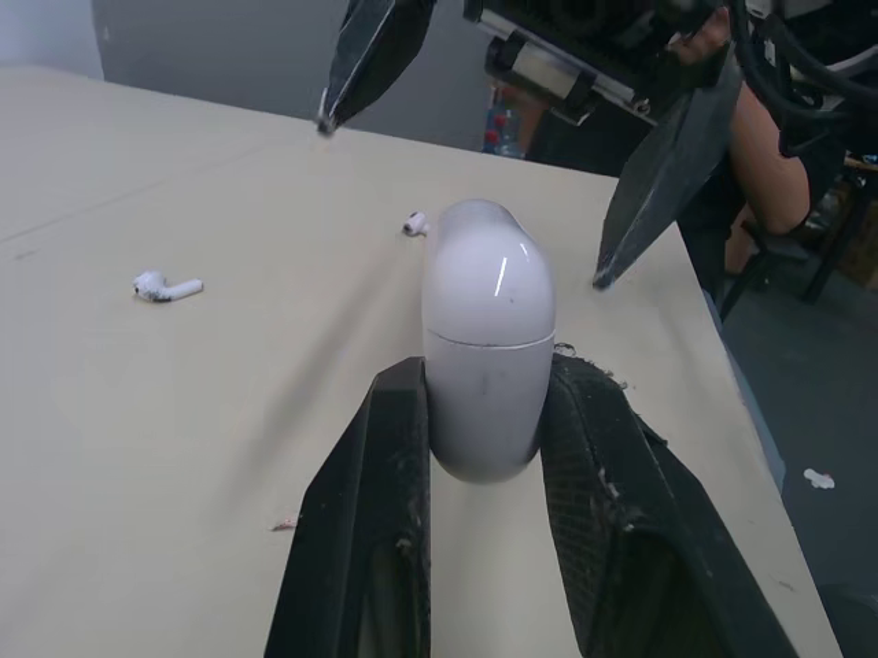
the earbud case grip opening = 0.02 m.
the earbud case length estimate = 0.05 m.
